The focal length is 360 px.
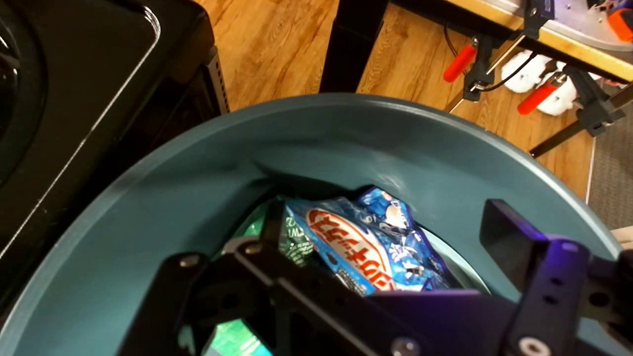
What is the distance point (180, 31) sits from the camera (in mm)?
277

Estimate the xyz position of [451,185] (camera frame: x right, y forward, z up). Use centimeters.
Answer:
(8.4, 23.2, -0.4)

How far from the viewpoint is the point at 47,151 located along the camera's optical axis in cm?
23.4

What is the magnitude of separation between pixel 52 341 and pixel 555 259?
0.195 m

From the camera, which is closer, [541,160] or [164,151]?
[164,151]

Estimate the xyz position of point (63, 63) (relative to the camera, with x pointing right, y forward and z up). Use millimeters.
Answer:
(-182, 259, 82)

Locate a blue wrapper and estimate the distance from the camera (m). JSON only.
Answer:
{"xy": [356, 242], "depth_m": 0.211}

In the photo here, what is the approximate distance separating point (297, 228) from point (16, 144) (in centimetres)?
19.1

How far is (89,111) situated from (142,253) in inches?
4.69

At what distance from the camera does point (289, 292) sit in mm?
89

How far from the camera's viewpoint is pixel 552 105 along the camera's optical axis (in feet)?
4.686

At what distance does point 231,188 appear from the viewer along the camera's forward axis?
219mm

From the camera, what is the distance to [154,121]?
0.273 m

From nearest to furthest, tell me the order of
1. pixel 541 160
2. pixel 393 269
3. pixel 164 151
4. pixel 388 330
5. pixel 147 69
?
pixel 388 330
pixel 164 151
pixel 393 269
pixel 147 69
pixel 541 160

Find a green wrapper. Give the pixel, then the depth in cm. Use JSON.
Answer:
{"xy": [240, 341], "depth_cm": 21.2}

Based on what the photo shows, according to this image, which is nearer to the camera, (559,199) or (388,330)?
(388,330)

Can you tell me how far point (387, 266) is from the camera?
0.209 m

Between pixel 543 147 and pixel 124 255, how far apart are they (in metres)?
0.609

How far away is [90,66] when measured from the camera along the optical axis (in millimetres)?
259
